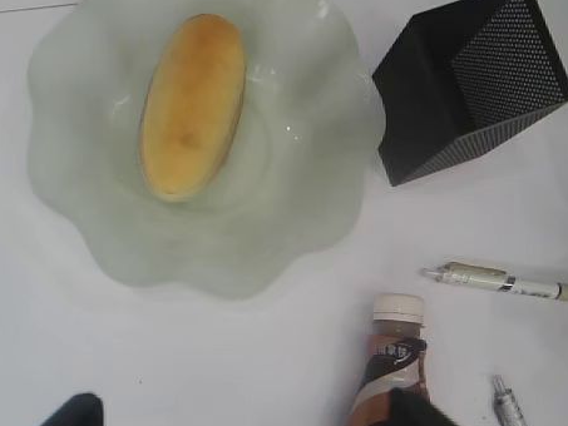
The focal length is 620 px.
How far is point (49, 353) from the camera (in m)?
0.405
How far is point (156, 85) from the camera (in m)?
0.369
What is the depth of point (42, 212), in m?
0.415
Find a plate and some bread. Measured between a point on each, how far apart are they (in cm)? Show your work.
Plate: at (84, 158), depth ≈ 39.6 cm
Bread: at (192, 104), depth ≈ 36.1 cm
Difference in the image plane ≈ 7.6 cm
Depth difference = 39.6 - 36.1 = 3.5 cm
Straight-line distance = sqrt(difference in the image plane^2 + depth difference^2) = sqrt(7.6^2 + 3.5^2) = 8.4 cm
